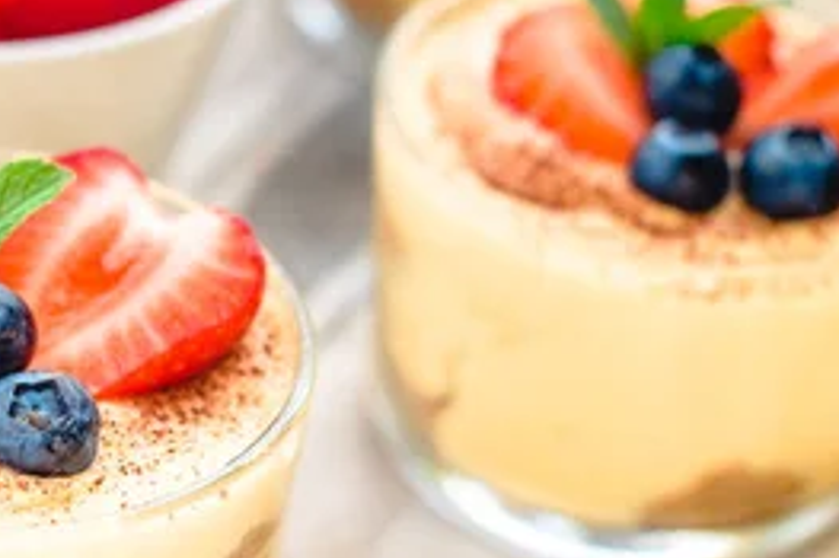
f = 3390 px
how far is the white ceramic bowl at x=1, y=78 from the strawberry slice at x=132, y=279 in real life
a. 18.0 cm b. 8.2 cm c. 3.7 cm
b.

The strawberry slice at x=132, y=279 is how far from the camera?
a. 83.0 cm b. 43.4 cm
b.

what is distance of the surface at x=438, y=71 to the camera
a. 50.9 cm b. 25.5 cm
a.

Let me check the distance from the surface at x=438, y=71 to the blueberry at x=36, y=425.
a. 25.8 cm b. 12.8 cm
b.

